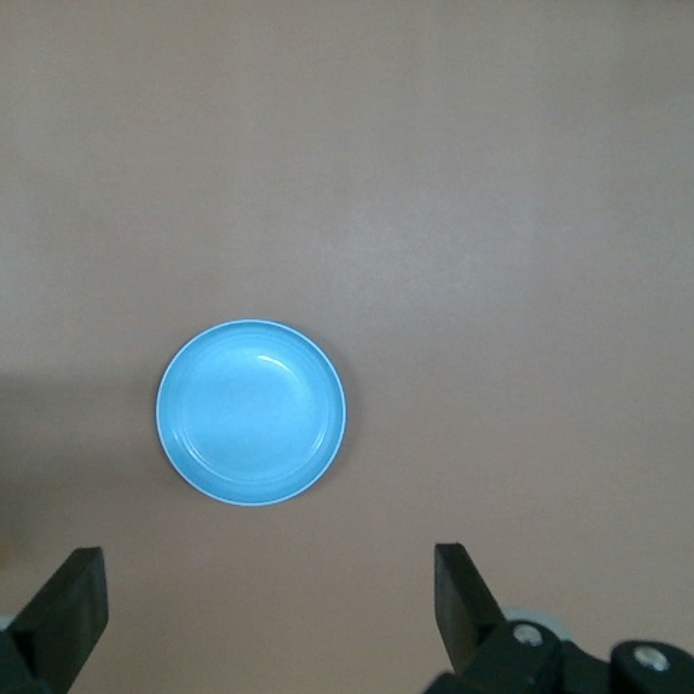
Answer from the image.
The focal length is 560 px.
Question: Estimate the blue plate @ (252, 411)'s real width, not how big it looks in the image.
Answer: 20 centimeters

